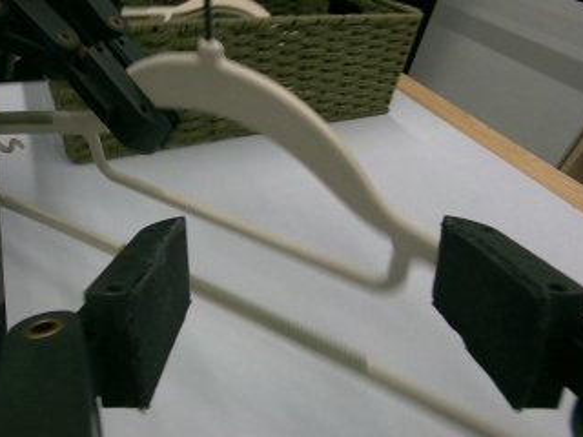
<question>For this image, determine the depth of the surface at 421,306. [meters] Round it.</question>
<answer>0.29</answer>
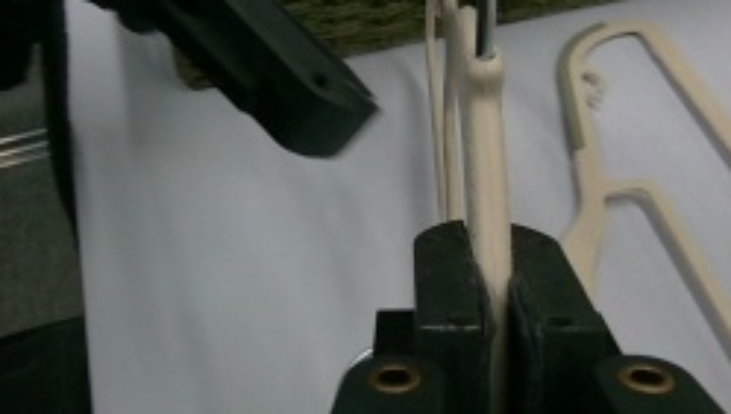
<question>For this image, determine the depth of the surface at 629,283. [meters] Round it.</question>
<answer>0.25</answer>
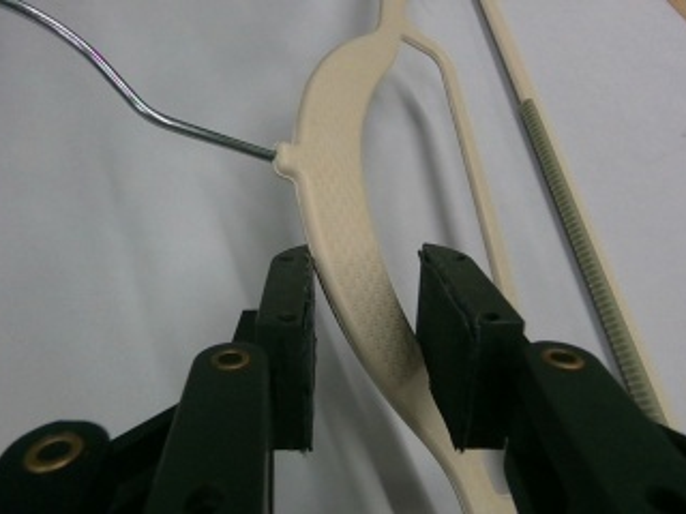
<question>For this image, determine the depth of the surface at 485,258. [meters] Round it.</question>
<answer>0.16</answer>
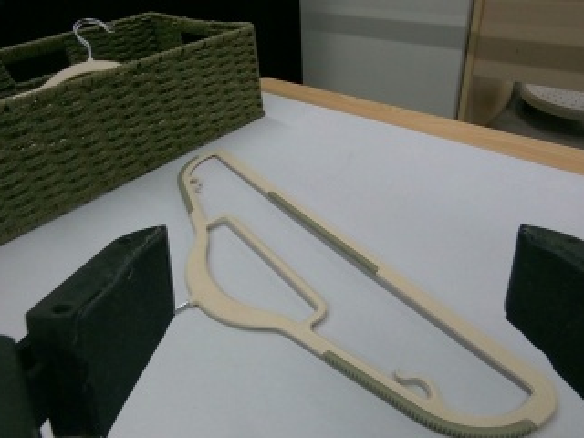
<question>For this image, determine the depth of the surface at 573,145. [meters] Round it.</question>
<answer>1.53</answer>
